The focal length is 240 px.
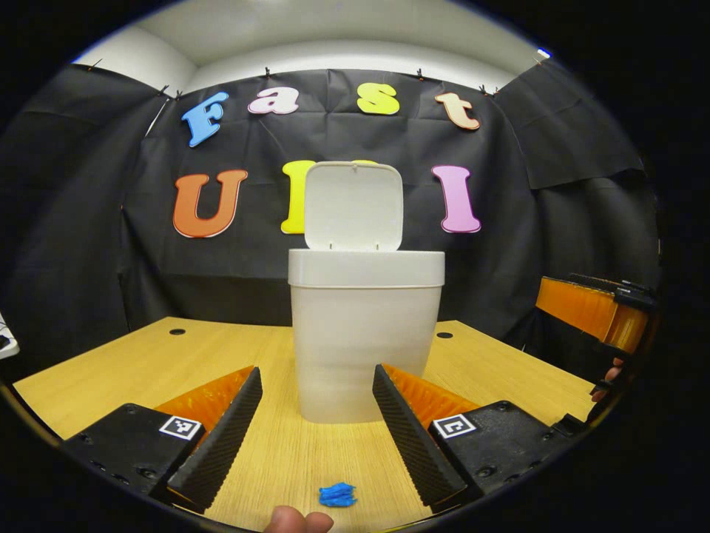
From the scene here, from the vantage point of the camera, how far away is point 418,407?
0.095m

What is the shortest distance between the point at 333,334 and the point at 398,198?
0.308 metres

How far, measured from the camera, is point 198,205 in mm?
670

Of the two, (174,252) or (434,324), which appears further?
(174,252)

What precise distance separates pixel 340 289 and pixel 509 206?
0.852 m

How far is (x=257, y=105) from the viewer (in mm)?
688

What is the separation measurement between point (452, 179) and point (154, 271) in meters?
1.146

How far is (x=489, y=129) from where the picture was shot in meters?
0.749

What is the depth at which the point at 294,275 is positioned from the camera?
0.802 ft

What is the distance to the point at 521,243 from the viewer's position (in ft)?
2.384

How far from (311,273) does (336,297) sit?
3.8 centimetres

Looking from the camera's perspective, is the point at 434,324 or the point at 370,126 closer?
the point at 434,324

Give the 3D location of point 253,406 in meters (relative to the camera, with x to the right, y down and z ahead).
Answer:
(-0.056, 0.093, 0.106)

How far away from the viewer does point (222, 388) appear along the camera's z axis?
99mm

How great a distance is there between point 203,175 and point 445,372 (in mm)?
988

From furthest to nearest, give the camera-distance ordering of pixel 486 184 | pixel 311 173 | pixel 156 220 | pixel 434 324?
1. pixel 486 184
2. pixel 156 220
3. pixel 311 173
4. pixel 434 324

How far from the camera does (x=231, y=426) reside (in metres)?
0.071

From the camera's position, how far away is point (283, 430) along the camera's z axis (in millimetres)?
242

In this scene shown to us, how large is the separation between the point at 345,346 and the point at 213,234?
67.7 cm

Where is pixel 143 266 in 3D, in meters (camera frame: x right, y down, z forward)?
(-0.782, -0.005, 0.620)

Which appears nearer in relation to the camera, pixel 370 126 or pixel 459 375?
pixel 459 375

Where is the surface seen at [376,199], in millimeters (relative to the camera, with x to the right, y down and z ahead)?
(41, -139, 419)

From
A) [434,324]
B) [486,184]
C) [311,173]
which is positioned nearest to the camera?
[434,324]
